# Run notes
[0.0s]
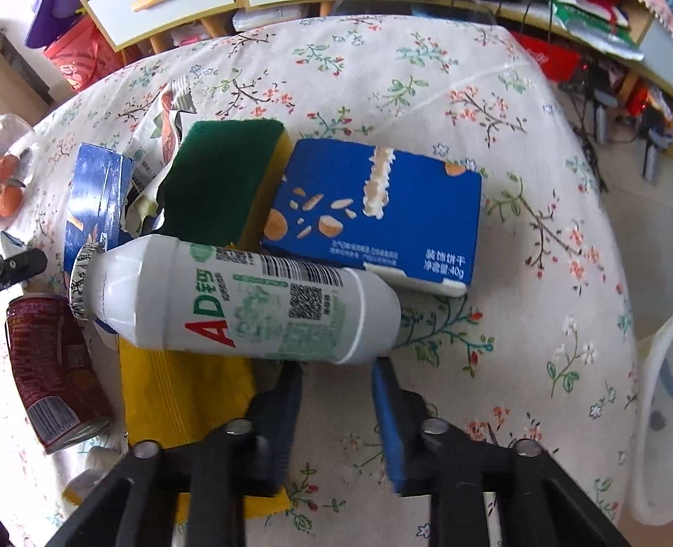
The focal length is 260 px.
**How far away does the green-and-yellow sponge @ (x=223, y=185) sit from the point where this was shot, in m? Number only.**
0.126

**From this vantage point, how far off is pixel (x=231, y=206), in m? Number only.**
0.123

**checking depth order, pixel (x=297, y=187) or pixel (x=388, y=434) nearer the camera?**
pixel (x=388, y=434)

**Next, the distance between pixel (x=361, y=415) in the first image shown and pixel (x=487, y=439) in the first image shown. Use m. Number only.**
0.074

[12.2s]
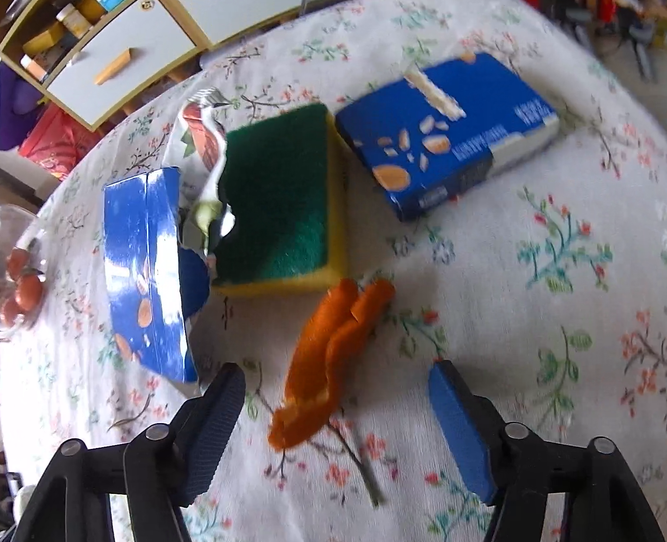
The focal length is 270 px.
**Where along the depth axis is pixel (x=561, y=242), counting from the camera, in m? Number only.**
0.118

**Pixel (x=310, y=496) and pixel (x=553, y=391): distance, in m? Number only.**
0.128

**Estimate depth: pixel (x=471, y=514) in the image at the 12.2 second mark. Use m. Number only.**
0.088

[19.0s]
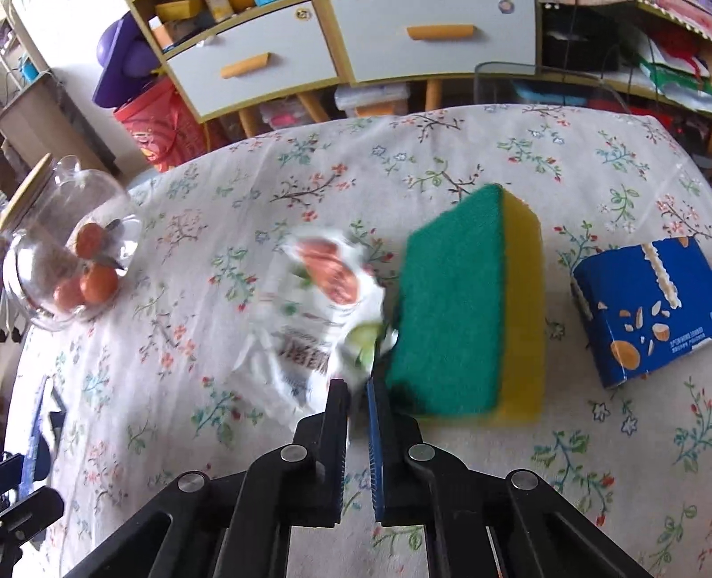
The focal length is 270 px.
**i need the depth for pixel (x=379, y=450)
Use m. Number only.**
0.076

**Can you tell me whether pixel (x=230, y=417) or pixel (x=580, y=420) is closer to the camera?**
pixel (x=580, y=420)

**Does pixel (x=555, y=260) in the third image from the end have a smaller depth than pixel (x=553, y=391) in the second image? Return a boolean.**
false

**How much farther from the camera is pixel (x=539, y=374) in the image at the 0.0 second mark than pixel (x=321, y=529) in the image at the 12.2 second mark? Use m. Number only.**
0.020

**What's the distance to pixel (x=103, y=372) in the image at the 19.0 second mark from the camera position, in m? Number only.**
0.229

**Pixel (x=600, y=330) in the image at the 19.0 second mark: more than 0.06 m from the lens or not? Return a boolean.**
true

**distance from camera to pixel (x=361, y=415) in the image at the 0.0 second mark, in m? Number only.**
0.136

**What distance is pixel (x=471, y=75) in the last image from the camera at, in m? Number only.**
0.462

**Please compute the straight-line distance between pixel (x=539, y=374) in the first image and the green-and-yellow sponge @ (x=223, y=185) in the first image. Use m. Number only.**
0.203

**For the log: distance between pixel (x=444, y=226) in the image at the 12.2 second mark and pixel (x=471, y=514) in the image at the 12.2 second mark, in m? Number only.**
0.143

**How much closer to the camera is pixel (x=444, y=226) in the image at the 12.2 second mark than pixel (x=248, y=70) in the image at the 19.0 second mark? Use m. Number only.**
0.381

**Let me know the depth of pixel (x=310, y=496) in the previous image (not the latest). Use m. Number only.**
0.117

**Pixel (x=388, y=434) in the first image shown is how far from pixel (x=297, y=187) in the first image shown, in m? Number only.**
0.116

